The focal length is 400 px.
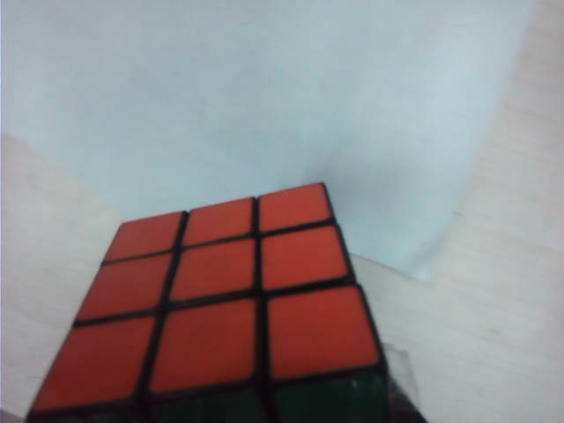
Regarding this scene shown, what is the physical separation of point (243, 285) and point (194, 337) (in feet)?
0.05

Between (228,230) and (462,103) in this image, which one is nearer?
(228,230)

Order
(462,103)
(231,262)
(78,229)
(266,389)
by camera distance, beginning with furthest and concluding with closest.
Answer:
1. (78,229)
2. (462,103)
3. (231,262)
4. (266,389)

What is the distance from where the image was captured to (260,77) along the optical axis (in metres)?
0.14

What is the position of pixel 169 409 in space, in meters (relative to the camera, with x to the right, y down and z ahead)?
(-0.019, 0.031, 0.064)

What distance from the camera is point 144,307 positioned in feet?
0.26

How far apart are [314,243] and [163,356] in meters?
0.04

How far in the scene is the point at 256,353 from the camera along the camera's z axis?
0.07 metres

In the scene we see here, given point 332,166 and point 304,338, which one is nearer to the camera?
point 304,338

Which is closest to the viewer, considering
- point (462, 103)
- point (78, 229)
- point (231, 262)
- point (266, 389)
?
point (266, 389)

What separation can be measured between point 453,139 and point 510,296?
63mm

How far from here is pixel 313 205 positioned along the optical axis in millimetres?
101

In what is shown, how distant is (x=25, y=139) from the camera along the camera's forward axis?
16.9 cm

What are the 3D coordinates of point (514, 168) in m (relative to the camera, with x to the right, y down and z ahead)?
(0.077, -0.014, 0.137)

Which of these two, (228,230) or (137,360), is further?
(228,230)

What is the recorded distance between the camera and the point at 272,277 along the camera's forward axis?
8.2 centimetres

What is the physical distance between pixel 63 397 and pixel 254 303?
3.5cm

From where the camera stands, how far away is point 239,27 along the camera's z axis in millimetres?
141

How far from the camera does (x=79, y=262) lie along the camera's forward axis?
0.593 feet

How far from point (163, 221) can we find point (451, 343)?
0.396 ft

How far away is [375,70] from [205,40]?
0.06 meters

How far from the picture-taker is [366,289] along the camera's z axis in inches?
6.26

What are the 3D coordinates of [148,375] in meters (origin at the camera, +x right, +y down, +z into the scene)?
(-0.023, 0.027, 0.067)
